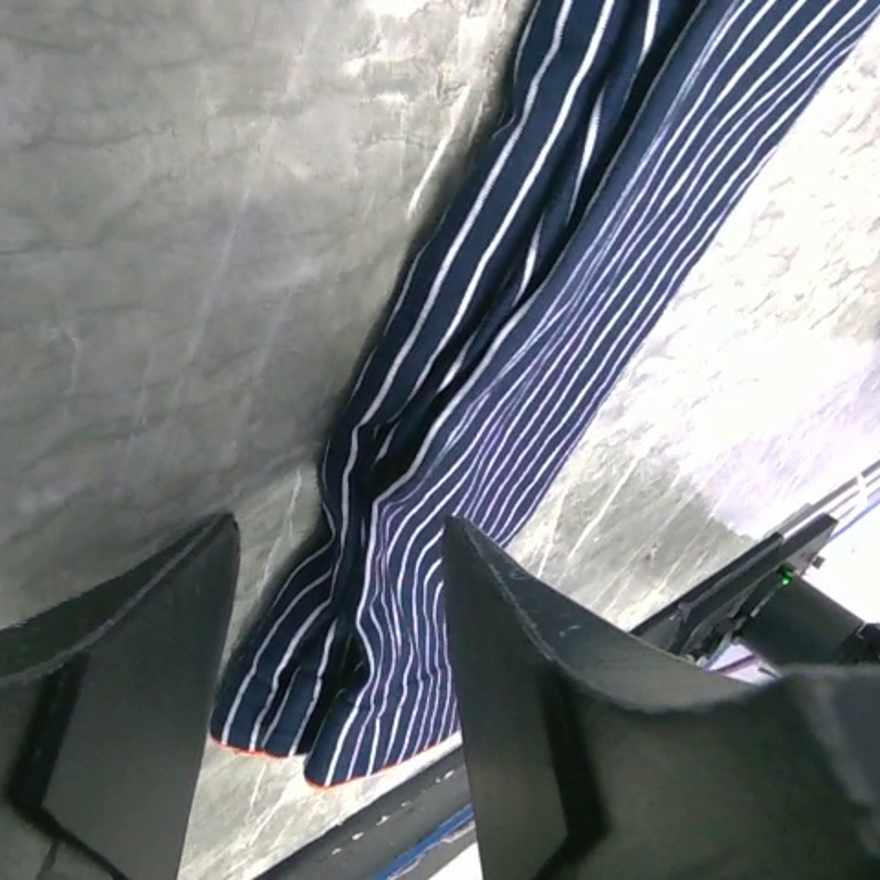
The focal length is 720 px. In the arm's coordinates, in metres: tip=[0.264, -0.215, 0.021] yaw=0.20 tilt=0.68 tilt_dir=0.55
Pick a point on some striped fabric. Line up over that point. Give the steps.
Striped fabric: at (648, 105)
Going straight down, the gripper lands at: (295, 492)
Error right in the picture ≈ 0.060 m
Error up in the picture ≈ 0.077 m
Picture right, in the arm's axes = (cos(yaw), sin(yaw)) = (cos(0.20), sin(0.20)) = (0.980, 0.199)
Picture up, in the arm's axes = (-sin(yaw), cos(yaw)) = (-0.199, 0.980)
Move = error right · picture right + error up · picture up = 0.060 · (0.980, 0.199) + 0.077 · (-0.199, 0.980) = (0.043, 0.087) m
Target = tip + move = (0.264, -0.215) + (0.043, 0.087) = (0.307, -0.128) m
Distance to move = √(0.043² + 0.087²) = 0.097 m
Lined up to begin with (within 0.02 m)? 0.097 ≥ 0.02, so no
